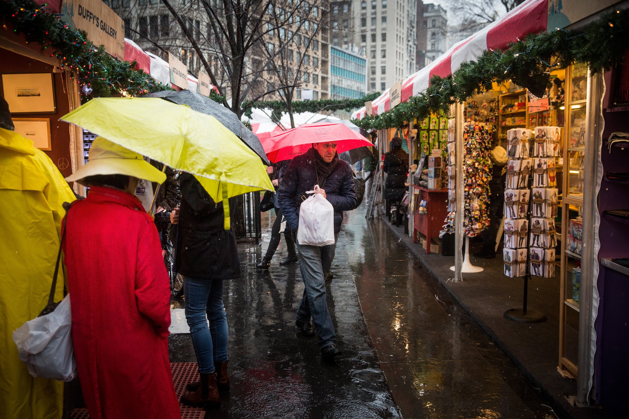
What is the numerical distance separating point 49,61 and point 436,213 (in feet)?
20.9

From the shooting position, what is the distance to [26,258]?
2391 millimetres

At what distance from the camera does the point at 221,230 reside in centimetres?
329

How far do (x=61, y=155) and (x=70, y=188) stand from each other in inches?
65.8

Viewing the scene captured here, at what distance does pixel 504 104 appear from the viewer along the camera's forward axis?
29.7 feet

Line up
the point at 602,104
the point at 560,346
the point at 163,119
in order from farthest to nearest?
the point at 560,346, the point at 602,104, the point at 163,119

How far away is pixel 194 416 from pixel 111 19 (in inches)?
144

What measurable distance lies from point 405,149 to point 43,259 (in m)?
11.3

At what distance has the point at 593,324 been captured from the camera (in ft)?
10.7

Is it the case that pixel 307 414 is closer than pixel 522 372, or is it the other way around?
pixel 307 414

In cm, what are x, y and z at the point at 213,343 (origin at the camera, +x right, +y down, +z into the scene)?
(-76, 102, 350)

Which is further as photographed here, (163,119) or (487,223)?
(487,223)

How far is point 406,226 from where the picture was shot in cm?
1080

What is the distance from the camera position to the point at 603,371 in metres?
3.21

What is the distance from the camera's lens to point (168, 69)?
686 cm

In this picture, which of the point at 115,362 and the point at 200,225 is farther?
the point at 200,225

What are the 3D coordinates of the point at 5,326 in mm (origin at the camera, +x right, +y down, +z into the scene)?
(-1563, 591, 2334)

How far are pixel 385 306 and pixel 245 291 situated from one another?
1.89 m

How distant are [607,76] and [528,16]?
1045 millimetres

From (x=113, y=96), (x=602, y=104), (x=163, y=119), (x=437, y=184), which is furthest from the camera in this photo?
(x=437, y=184)

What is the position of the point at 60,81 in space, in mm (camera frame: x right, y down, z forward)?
(-2270, -1150, 4133)

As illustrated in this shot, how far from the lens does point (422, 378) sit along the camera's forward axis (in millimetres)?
3811

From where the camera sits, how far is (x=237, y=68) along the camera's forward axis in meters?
9.59
